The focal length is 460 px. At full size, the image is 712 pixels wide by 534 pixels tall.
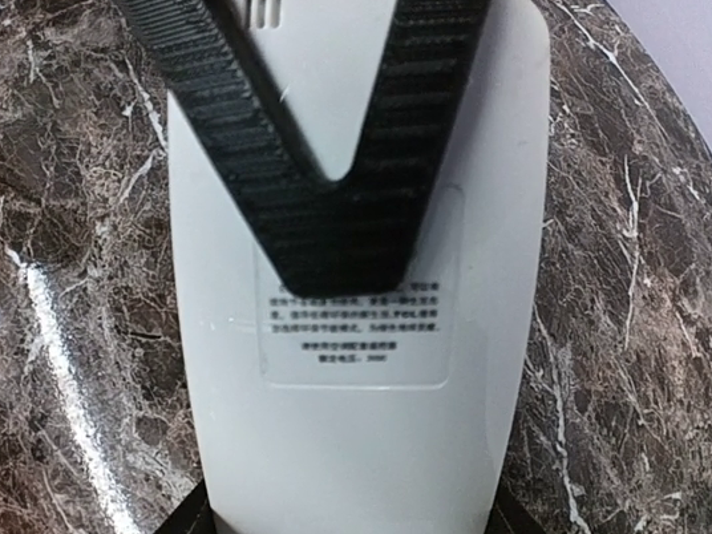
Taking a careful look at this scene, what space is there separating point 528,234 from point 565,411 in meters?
0.243

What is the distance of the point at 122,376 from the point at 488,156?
0.216 metres

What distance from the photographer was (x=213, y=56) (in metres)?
0.049

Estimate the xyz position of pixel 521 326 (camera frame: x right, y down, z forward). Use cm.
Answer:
(2.5, 0.9, 6.6)

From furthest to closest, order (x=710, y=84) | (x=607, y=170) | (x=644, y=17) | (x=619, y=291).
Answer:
(x=644, y=17) > (x=710, y=84) > (x=607, y=170) > (x=619, y=291)

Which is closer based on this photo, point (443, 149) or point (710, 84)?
point (443, 149)

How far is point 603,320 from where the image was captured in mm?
285

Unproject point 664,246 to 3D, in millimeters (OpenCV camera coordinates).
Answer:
(260, -18, 323)

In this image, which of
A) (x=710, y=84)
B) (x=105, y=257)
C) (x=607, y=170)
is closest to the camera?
(x=105, y=257)

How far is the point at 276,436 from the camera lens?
0.227 ft

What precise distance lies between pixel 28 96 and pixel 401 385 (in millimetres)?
317

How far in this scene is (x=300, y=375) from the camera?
0.066 meters

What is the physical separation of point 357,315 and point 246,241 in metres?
0.019

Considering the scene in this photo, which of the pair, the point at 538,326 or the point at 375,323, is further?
the point at 538,326

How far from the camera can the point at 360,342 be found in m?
0.065

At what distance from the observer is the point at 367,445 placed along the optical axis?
0.070 m

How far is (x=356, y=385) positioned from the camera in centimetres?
6.7

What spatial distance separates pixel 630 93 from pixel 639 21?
0.506ft

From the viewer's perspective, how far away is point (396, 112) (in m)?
0.051

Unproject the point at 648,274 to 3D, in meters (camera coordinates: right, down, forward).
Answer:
(0.231, 0.005, 0.309)

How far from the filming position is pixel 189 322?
64 millimetres

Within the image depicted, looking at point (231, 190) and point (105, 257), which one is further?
point (105, 257)

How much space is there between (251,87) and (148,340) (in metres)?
0.202
